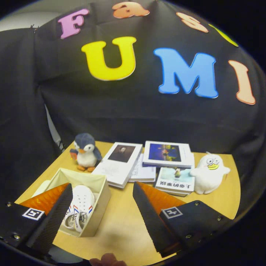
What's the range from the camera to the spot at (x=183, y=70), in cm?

52.4 centimeters.

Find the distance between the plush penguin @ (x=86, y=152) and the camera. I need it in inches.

19.9 inches.

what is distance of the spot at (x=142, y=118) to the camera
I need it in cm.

73.1 centimeters.

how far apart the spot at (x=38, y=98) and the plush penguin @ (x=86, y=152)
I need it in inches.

30.3 inches.

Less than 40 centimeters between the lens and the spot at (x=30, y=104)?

Nope.

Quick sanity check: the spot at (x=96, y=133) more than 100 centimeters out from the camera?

Nope.

